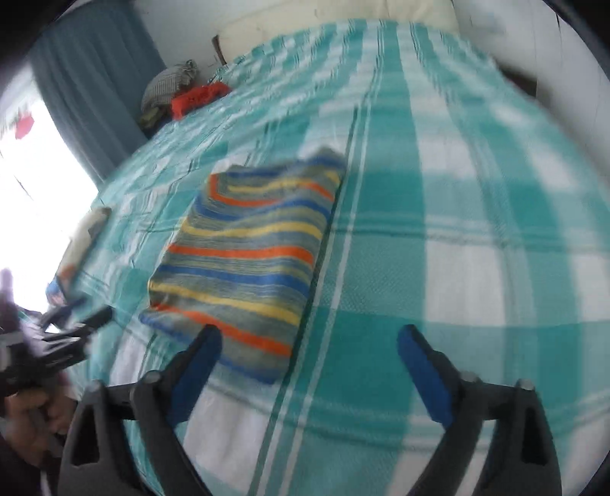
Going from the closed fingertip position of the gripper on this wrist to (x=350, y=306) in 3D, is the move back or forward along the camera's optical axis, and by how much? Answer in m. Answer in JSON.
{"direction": "forward", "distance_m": 0.048}

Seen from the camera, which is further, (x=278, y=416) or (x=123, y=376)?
(x=123, y=376)

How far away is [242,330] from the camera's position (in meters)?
0.166

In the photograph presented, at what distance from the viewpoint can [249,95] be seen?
723mm

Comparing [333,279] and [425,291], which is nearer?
[425,291]

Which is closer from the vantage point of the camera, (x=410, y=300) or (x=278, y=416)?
(x=278, y=416)

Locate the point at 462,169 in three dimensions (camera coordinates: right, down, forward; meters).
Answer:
(0.182, -0.109, 0.214)

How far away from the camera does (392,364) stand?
145mm

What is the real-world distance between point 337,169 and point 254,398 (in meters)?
0.249

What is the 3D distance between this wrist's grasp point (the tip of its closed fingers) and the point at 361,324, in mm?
56

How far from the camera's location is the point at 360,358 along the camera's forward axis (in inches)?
6.08

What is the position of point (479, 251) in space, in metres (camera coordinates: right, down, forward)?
(0.152, -0.009, 0.165)

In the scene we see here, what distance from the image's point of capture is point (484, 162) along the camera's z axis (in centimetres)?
21.0

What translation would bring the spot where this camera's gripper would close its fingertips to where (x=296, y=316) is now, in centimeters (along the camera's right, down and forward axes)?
(-0.9, 0.5, 4.3)

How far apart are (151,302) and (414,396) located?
275 millimetres

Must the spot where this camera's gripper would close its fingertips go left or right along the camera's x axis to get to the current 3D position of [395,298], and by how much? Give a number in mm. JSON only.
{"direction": "right", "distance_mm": 68}

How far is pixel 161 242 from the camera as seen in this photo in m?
0.307

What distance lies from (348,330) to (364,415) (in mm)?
66

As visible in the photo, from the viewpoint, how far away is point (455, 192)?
20.1cm

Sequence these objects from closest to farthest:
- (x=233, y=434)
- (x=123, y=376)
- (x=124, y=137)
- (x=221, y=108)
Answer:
(x=233, y=434)
(x=123, y=376)
(x=221, y=108)
(x=124, y=137)

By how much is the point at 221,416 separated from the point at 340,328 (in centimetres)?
12.4

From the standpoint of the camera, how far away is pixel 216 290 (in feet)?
0.686

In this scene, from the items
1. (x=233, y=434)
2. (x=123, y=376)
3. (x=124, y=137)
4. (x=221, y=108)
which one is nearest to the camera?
(x=233, y=434)

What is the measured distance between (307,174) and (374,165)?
0.082 m

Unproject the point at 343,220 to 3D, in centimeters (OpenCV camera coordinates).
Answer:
(3.6, -4.0, 22.4)

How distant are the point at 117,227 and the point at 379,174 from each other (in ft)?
1.826

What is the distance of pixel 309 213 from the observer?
217 millimetres
